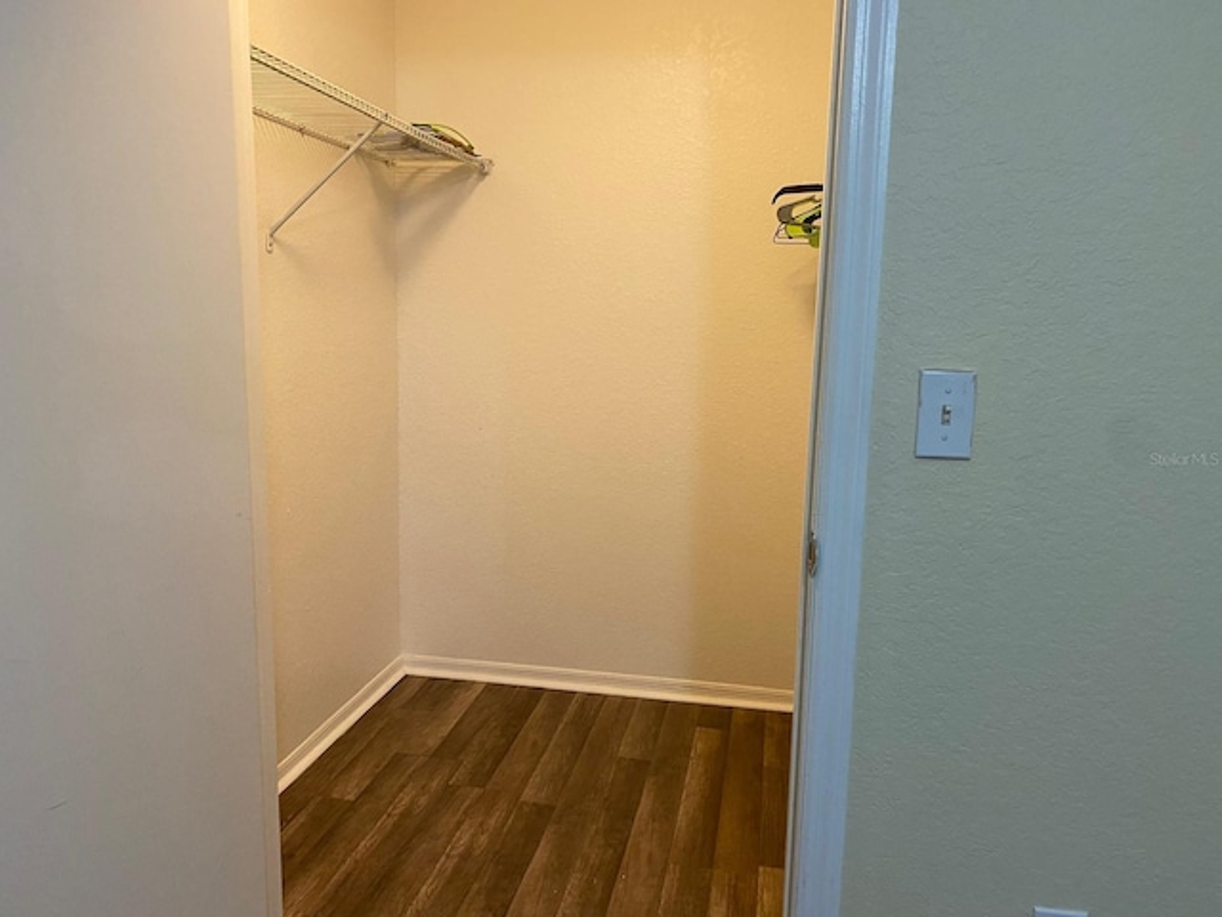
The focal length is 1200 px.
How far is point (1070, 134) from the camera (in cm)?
165.0
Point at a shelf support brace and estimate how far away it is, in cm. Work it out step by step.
Pixel: (319, 184)
Edges: (266, 243), (379, 121)
Size in pixels = sqrt((379 - 266)^2 + (243 - 121)^2) = 166 px
True size: about 37.1 cm
Distance = focal length * true size / size in pixels = 1200 * 37.1 / 166 = 268.2 cm
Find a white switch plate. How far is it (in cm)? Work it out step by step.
Pixel: (946, 413)
Edges: (942, 457), (949, 371)
Size in pixels = sqrt((949 - 942)^2 + (457 - 371)^2) = 86 px
True size: about 12.3 cm
Distance = focal length * true size / size in pixels = 1200 * 12.3 / 86 = 171.6 cm
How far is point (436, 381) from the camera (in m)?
3.28
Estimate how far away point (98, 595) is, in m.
1.78
